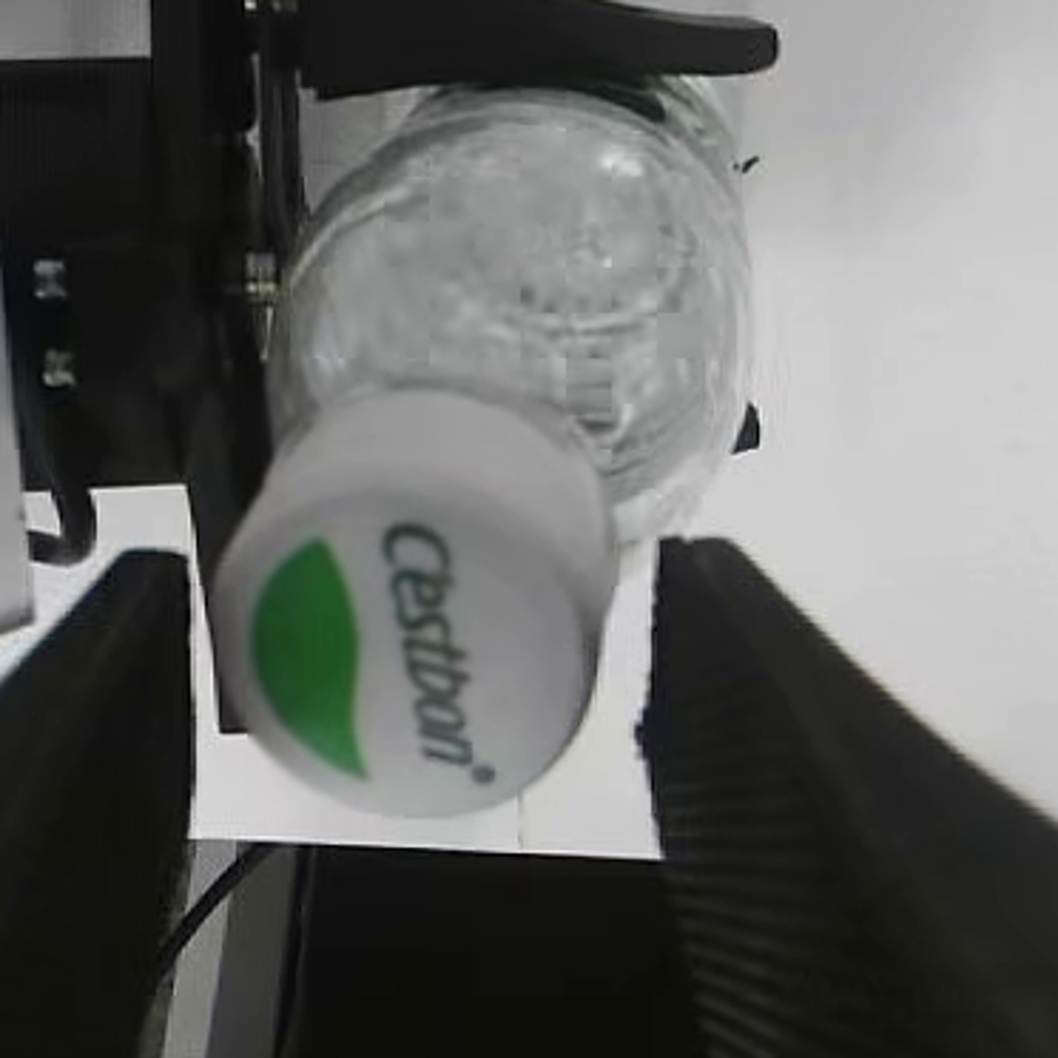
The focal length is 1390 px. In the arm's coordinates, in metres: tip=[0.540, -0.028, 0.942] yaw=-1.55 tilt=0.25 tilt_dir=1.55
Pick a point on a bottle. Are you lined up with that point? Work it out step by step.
Bottle: pixel (507, 334)
Where the gripper would land: (423, 644)
Gap right in the picture ≈ -0.001 m
Gap up in the picture ≈ 0.011 m
Picture right, in the arm's axes = (cos(yaw), sin(yaw)) = (cos(-1.55), sin(-1.55)) = (0.021, -1.000)
Picture up, in the arm's axes = (-sin(yaw), cos(yaw)) = (1.000, 0.021)
Move = gap right * picture right + gap up * picture up = -0.001 * (0.021, -1.000) + 0.011 * (1.000, 0.021) = (0.011, 0.001) m
Target = tip + move = (0.540, -0.028) + (0.011, 0.001) = (0.551, -0.027) m
Distance to move = sqrt(0.011^2 + 0.001^2) = 0.011 m
Lined up (within 0.02 m)? 0.011 < 0.02, so yes
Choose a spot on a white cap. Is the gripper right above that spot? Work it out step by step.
White cap: pixel (419, 573)
Where the gripper would land: (423, 644)
Gap right in the picture ≈ 0.002 m
Gap up in the picture ≈ 0.014 m
Picture right, in the arm's axes = (cos(yaw), sin(yaw)) = (cos(-1.55), sin(-1.55)) = (0.021, -1.000)
Picture up, in the arm's axes = (-sin(yaw), cos(yaw)) = (1.000, 0.021)
Move = gap right * picture right + gap up * picture up = 0.002 * (0.021, -1.000) + 0.014 * (1.000, 0.021) = (0.014, -0.002) m
Target = tip + move = (0.540, -0.028) + (0.014, -0.002) = (0.554, -0.030) m
Distance to move = sqrt(0.014^2 + (-0.002)^2) = 0.014 m
Lined up (within 0.02 m)? 0.014 < 0.02, so yes
